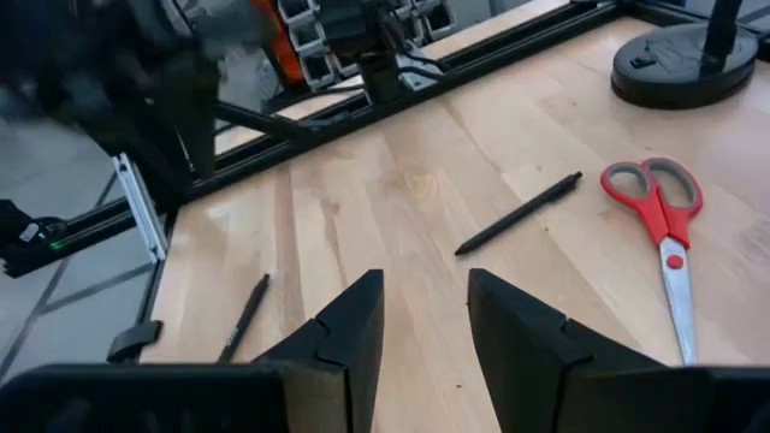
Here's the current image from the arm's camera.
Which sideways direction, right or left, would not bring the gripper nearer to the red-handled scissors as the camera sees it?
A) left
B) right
A) left

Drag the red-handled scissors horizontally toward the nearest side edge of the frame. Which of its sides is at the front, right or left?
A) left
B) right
B) right

